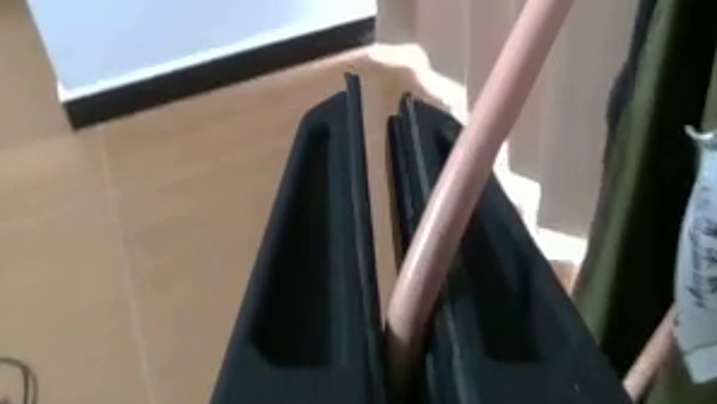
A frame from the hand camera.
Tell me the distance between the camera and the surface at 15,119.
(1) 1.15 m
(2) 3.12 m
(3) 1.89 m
3
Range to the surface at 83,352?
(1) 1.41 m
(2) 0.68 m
1
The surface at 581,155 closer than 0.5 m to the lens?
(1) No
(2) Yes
1
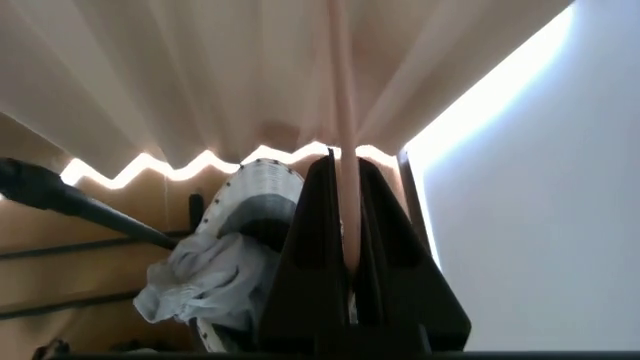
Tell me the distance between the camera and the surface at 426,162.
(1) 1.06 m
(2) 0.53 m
1
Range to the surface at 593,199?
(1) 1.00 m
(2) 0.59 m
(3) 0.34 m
2
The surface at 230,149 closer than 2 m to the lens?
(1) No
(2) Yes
2
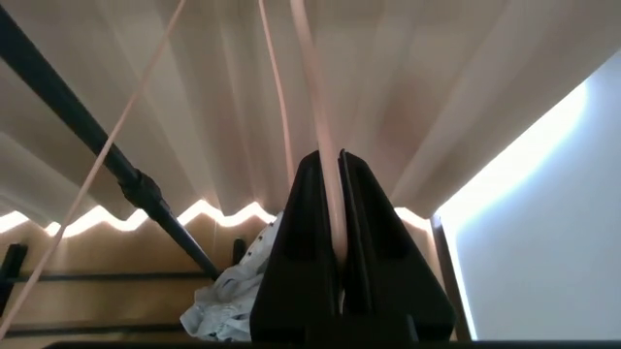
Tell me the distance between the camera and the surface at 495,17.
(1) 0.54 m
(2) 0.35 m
1
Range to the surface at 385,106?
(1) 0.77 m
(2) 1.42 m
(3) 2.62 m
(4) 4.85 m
1
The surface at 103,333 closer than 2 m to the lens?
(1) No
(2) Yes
2
